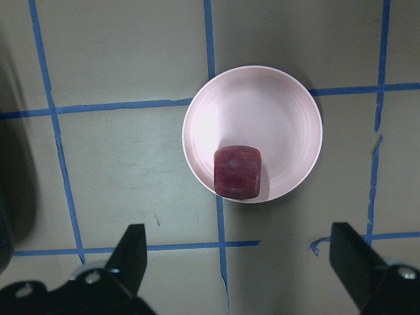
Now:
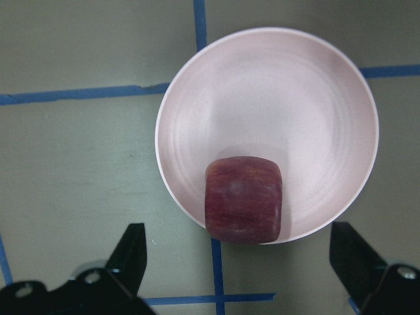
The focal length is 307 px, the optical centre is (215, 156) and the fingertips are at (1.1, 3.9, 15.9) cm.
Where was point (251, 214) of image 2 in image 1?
[242, 178]
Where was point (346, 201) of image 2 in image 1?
[304, 174]
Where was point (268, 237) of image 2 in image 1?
[252, 193]
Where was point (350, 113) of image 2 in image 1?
[306, 118]
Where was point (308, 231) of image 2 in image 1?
[280, 194]
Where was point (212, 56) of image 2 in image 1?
[218, 82]
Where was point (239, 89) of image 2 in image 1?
[235, 103]
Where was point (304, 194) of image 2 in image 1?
[278, 170]
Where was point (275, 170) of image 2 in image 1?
[257, 153]
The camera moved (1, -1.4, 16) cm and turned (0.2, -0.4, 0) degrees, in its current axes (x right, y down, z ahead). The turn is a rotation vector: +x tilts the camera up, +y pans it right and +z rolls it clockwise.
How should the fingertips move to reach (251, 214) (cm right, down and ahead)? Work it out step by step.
Same point in image 1: (242, 178)
Lens distortion: small
Without the rotation = (242, 178) rotated by (-0.2, 0.4, 0) degrees = (244, 179)
Disparity in y = 179 - 214 = -35 px
Pixels from centre = 179 - 156 = 23 px
Depth = (focal length * move down - pixels from centre * move ahead) / disparity = (307 * (-1.4) - 23 * 16) / (-35) = (-429.8 - 368) / (-35) = -797.8 / (-35) = 22.8 cm
Right of the camera = (x - centre x) * depth / focal length = (251 - 215) * 22.8 / 307 = 2.7 cm
Down from the camera = (y - centre y) * depth / focal length = (214 - 156) * 22.8 / 307 = 4.3 cm
From the fingertips = (right, down, depth) - fingertips = (2.7, 4.3, 22.8) - (1.1, 3.9, 15.9) = (1.6, 0.4, 6.9) cm
Would closing now pinch that exact spot? no
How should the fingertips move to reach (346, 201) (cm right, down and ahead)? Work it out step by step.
Same point in image 1: (304, 174)
Lens distortion: small
Without the rotation = (304, 174) rotated by (-0.2, 0.4, 0) degrees = (306, 175)
Disparity in x = 306 - 346 = -40 px
Pixels from centre = 306 - 215 = 91 px
Depth = (focal length * move right - pixels from centre * move ahead) / disparity = (307 * 1 - 91 * 16) / (-40) = (307 - 1456) / (-40) = -1149 / (-40) = 28.7 cm
Right of the camera = (x - centre x) * depth / focal length = (346 - 215) * 28.7 / 307 = 12.2 cm
Down from the camera = (y - centre y) * depth / focal length = (201 - 156) * 28.7 / 307 = 4.2 cm
From the fingertips = (right, down, depth) - fingertips = (12.2, 4.2, 28.7) - (1.1, 3.9, 15.9) = (11.1, 0.3, 12.8) cm
Would closing now pinch that exact spot? no
